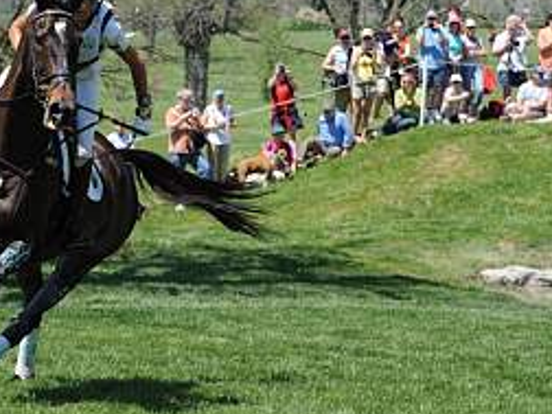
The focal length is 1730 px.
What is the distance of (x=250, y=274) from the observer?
21.2 meters

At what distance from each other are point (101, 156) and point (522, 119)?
21122 millimetres

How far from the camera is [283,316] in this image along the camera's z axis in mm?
16434

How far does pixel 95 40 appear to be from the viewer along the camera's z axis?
1036 cm

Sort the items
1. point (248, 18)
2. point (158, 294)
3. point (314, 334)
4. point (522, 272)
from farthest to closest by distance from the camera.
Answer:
point (248, 18), point (522, 272), point (158, 294), point (314, 334)

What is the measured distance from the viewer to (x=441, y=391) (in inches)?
466

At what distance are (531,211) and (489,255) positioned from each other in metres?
2.71

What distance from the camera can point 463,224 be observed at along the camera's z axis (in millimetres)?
27036

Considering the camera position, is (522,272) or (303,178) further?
(303,178)

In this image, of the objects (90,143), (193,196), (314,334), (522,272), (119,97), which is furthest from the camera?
(119,97)

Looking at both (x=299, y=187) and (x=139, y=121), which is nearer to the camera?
(x=139, y=121)

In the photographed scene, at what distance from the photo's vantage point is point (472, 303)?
19.6 meters

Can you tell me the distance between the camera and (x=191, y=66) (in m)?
67.9

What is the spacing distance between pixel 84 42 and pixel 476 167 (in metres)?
19.8

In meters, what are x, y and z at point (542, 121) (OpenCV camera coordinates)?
(4.72, -1.52, 31.04)

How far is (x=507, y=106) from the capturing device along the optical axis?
106ft

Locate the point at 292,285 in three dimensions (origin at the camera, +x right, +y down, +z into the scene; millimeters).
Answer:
(189, 914, 20149)

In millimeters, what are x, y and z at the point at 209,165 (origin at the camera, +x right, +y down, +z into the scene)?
(-1188, -740, 30787)

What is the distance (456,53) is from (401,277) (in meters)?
10.0

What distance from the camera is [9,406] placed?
10077mm

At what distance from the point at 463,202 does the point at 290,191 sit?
3.39 meters

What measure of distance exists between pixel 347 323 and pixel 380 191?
13.2m
